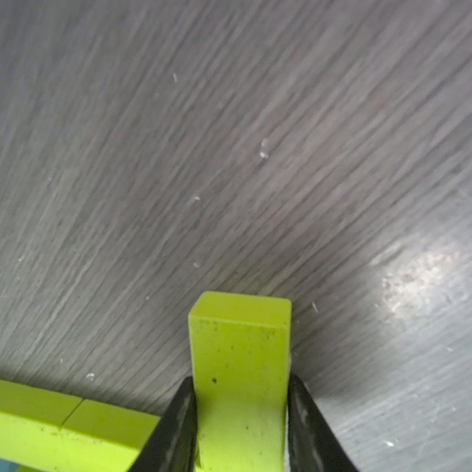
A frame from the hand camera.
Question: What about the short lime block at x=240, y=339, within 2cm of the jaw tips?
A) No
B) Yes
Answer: A) No

